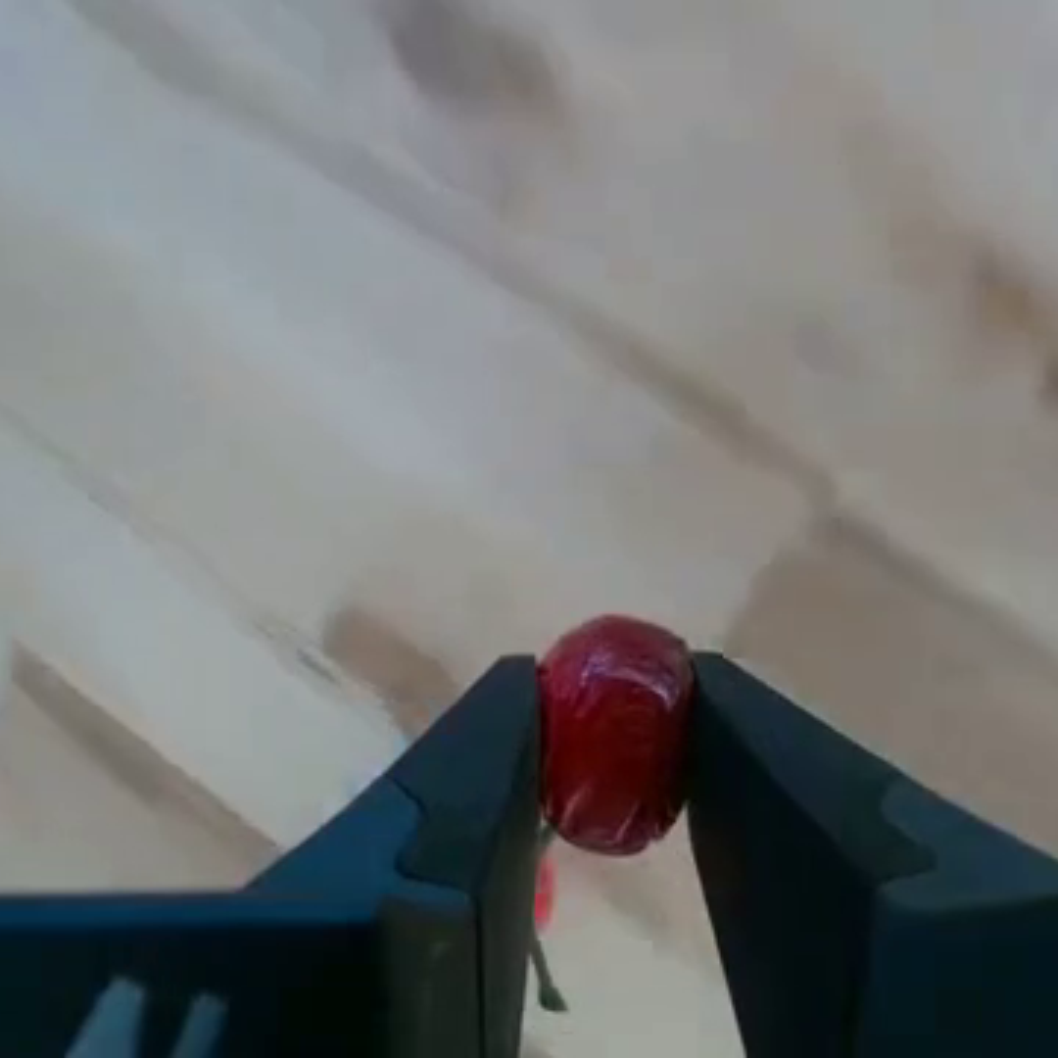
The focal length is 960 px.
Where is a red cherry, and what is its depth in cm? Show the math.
Position in the image: (612, 671)
Edges: (615, 618), (615, 853)
Size in the image = 853 - 618 = 235 px
Real size ~ 2.4 cm
Depth = focal length * real size / size in the image = 960 * 2.4 / 235 = 9.8 cm
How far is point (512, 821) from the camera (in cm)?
7.1
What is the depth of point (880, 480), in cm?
16.0
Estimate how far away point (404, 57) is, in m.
0.159
